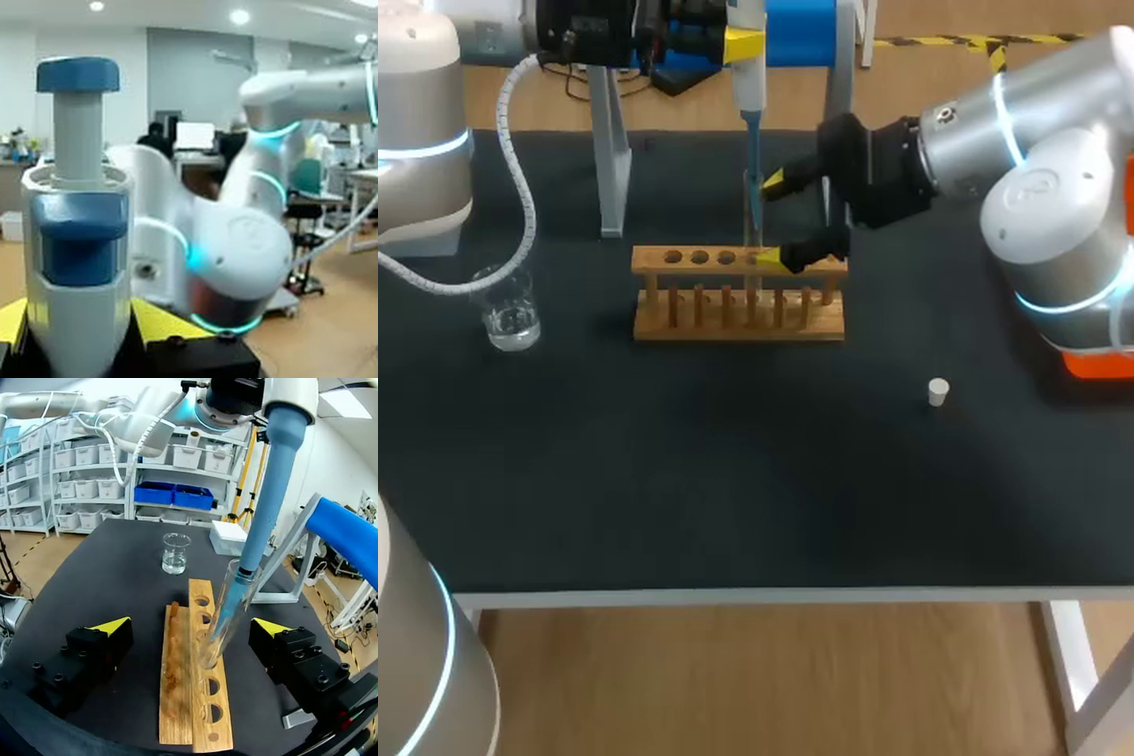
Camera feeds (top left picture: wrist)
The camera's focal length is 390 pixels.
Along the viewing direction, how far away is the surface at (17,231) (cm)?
344.4 centimeters
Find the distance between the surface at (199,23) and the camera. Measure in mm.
5034 millimeters
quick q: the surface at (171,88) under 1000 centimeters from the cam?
yes
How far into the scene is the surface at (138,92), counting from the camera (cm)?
534.2 centimeters
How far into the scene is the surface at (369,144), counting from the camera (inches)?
201.6 inches
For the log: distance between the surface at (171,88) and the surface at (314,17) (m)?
2.295 meters
